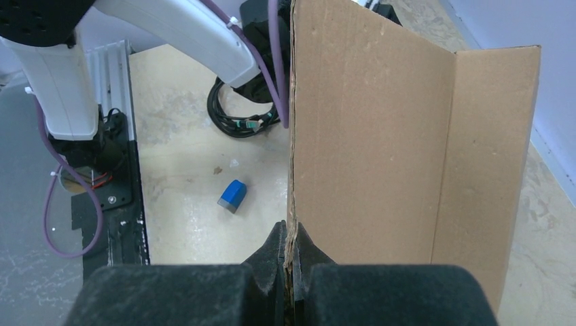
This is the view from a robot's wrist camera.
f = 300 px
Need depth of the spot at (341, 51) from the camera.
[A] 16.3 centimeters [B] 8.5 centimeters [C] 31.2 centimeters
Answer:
[A] 16.3 centimeters
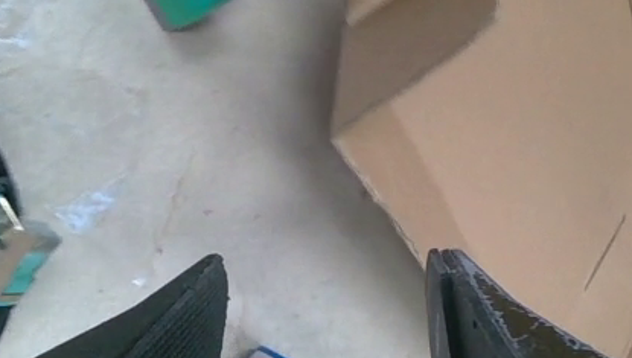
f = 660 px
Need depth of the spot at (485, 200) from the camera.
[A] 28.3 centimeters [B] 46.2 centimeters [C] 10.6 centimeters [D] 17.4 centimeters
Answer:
[A] 28.3 centimeters
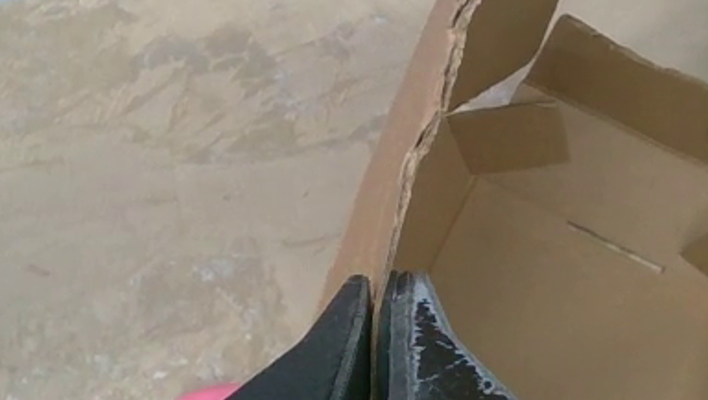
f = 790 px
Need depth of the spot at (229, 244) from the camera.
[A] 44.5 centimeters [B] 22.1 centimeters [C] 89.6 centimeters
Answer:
[A] 44.5 centimeters
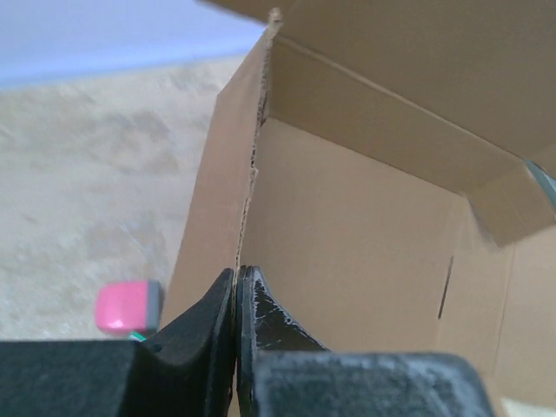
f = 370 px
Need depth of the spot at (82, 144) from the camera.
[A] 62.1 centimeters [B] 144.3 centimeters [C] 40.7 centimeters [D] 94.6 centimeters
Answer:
[C] 40.7 centimeters
